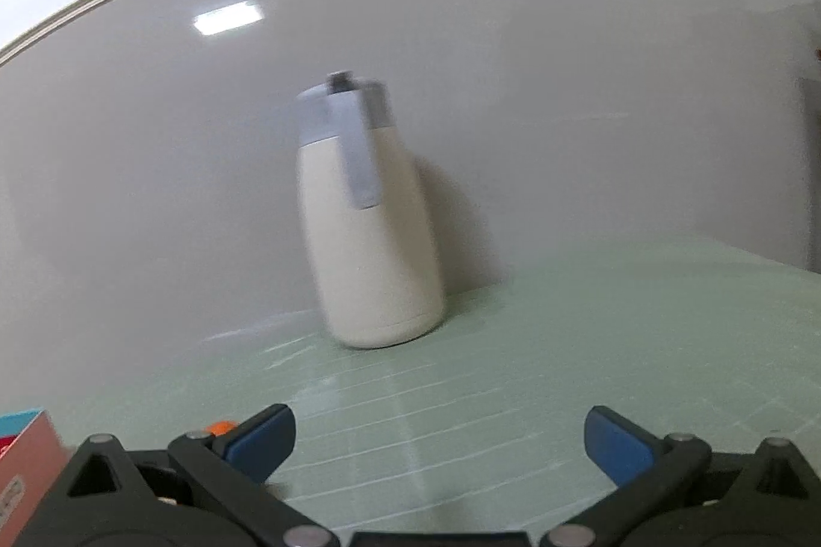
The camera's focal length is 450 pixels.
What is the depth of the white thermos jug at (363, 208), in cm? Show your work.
True size ≈ 12.0 cm
Edge pixels: (302, 223), (422, 195)
Apparent size = √((422 - 302)² + (223 - 195)²) = 123 px
Depth = focal length × true size / apparent size = 450 × 12.0 / 123 = 43.9 cm
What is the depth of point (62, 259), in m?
0.457
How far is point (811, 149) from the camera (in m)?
0.639
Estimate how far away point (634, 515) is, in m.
0.060
